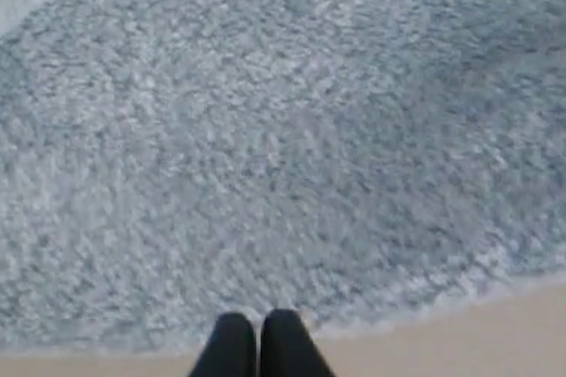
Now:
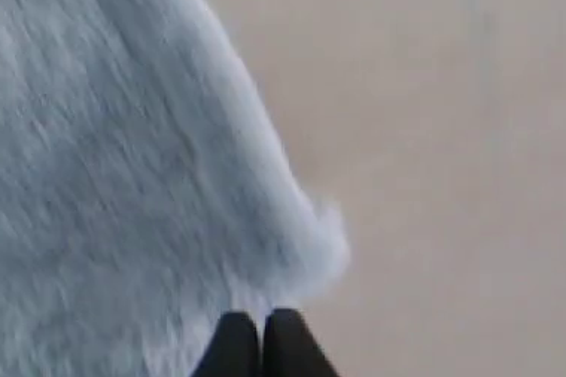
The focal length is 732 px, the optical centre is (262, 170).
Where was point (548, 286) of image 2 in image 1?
out of view
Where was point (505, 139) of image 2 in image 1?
out of view
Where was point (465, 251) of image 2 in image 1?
out of view
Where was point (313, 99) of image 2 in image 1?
out of view
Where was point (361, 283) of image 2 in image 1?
out of view
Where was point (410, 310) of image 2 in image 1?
out of view
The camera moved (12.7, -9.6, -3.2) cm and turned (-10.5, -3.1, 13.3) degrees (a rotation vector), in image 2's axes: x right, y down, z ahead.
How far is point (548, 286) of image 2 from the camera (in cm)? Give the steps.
Same point in image 1: out of view, so can't triangulate
Depth ≈ 19.0 cm
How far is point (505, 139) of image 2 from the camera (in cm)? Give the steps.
Same point in image 1: out of view, so can't triangulate
Depth ≈ 18.0 cm
